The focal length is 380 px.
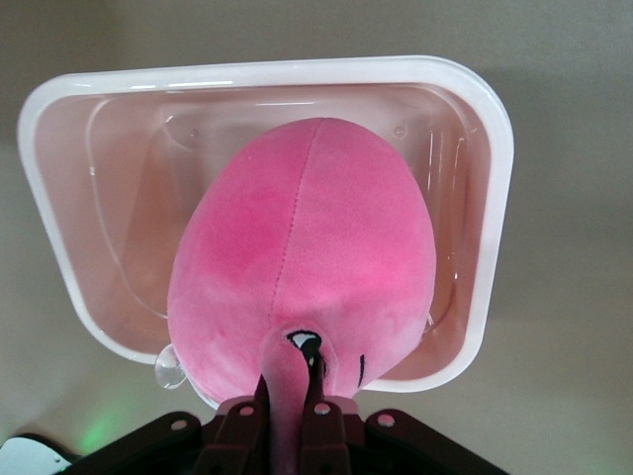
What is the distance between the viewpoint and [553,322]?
0.403 metres

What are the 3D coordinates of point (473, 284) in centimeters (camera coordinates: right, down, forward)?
(10.1, 3.0, 25.0)

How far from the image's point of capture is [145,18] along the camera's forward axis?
1.150ft

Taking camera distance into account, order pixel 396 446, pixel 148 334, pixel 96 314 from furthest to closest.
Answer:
1. pixel 148 334
2. pixel 96 314
3. pixel 396 446

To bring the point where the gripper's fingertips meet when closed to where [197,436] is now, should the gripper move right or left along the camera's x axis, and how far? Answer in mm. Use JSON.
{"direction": "left", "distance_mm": 24}

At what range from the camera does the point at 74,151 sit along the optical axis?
0.962 ft

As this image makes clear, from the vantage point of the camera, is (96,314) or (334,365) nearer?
(334,365)

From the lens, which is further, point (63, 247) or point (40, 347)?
point (40, 347)

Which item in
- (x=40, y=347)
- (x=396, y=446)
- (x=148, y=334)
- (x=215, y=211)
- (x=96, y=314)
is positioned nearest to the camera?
(x=396, y=446)

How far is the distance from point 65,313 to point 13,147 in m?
0.229

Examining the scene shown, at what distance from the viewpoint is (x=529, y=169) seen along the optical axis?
346 millimetres

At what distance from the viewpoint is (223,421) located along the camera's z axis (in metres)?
0.113

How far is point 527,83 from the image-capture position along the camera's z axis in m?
0.318

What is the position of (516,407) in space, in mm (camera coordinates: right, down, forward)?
(239, 203, 458)

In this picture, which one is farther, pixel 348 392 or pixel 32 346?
pixel 32 346

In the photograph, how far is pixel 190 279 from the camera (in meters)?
0.165

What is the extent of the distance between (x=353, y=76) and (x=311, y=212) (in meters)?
0.093

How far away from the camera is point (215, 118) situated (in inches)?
14.76

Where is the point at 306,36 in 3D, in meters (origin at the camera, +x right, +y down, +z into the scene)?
(-0.011, -0.177, 0.333)

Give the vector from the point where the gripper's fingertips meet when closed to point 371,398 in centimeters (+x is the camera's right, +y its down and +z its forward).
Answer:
(7.9, 14.6, 32.9)

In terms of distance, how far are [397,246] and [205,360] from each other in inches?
3.94

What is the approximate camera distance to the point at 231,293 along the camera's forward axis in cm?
15.5

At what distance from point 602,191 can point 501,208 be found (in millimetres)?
191

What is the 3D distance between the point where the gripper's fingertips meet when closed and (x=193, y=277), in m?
0.061

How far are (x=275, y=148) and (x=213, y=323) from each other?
0.088 m

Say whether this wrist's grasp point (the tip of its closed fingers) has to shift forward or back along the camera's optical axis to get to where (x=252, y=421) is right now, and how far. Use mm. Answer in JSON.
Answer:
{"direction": "back", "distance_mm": 52}

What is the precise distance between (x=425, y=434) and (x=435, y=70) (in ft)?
0.580
